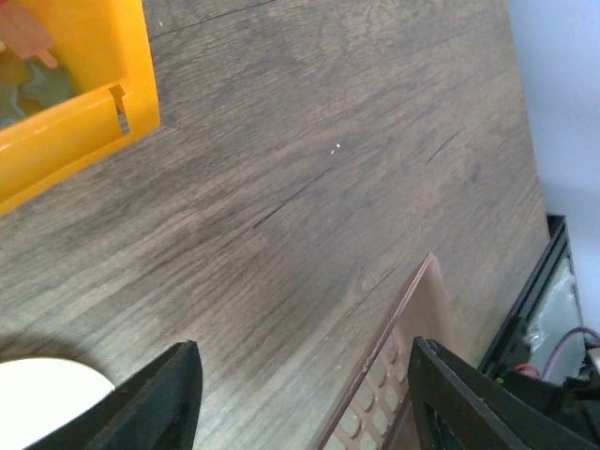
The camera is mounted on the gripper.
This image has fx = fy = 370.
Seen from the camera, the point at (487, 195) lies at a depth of 411 mm.
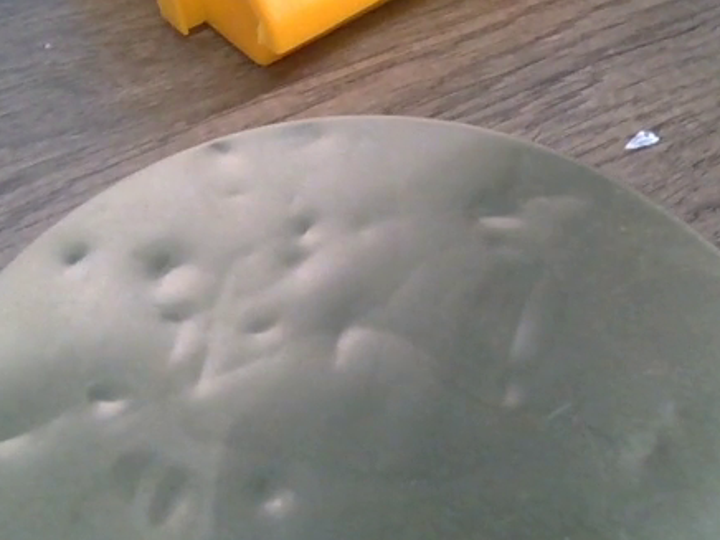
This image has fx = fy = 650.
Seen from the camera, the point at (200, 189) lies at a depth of 68 mm.
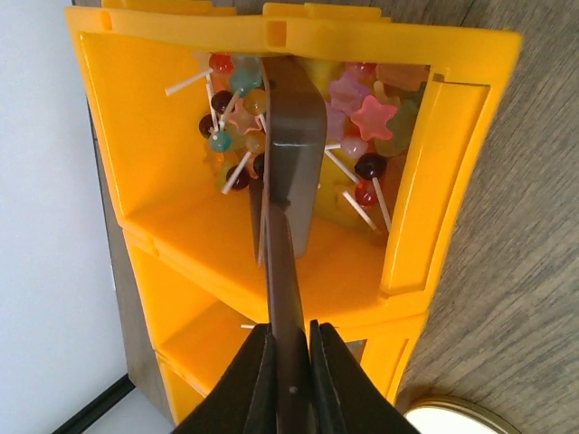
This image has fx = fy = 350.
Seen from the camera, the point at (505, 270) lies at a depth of 168 mm.
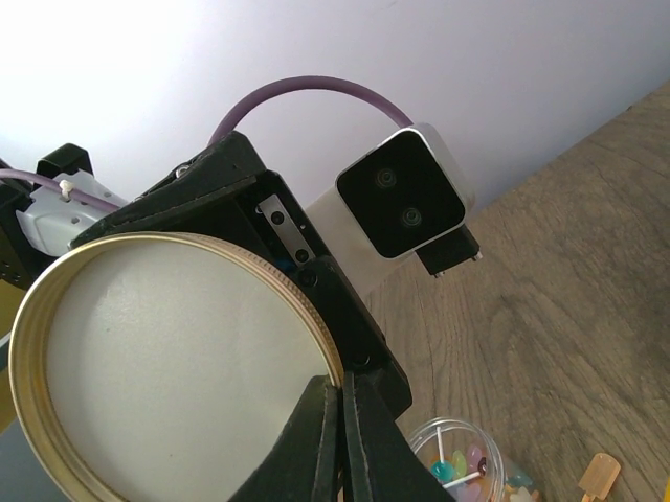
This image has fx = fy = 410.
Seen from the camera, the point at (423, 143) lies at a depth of 152 mm.
